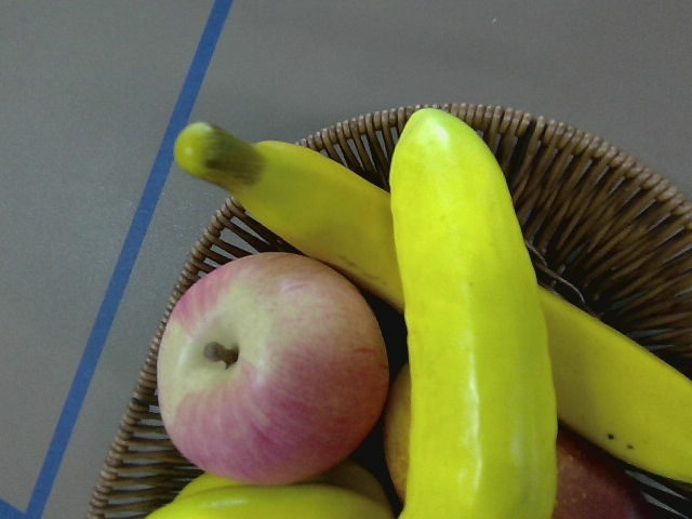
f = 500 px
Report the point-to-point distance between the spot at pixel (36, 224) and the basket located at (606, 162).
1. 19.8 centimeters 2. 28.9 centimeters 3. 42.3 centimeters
2
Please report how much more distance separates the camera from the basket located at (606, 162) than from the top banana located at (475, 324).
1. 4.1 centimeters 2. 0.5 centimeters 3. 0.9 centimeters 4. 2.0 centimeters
1
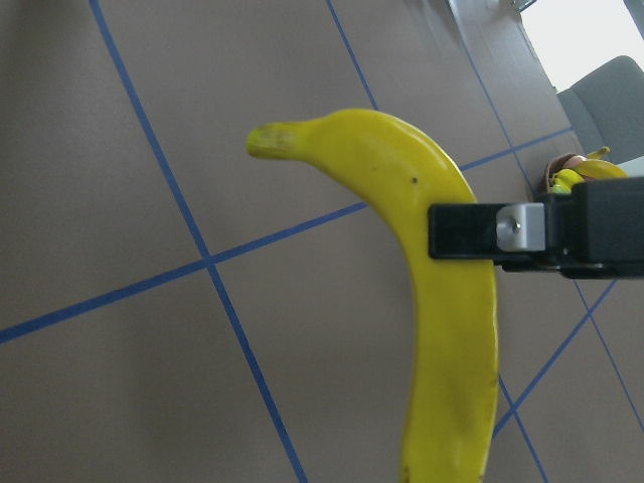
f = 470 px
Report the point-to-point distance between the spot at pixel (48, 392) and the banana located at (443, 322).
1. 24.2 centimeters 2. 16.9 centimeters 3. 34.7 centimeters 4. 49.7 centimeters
3
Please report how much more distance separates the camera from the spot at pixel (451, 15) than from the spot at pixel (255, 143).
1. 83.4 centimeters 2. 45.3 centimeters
1
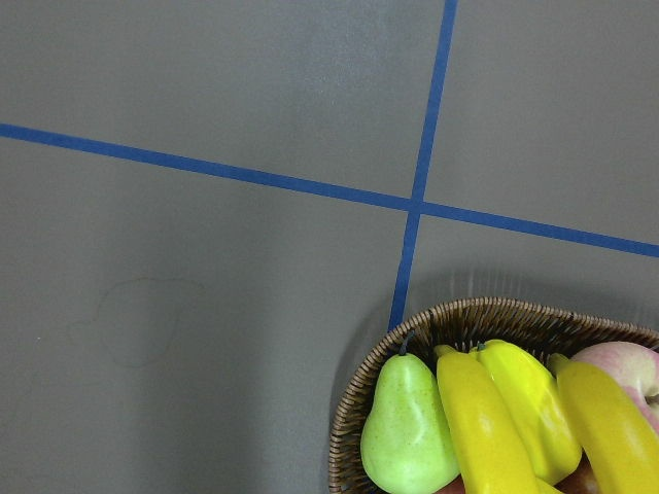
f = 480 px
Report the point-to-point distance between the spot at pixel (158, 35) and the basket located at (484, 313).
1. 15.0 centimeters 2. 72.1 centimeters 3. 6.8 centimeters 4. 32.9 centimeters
4
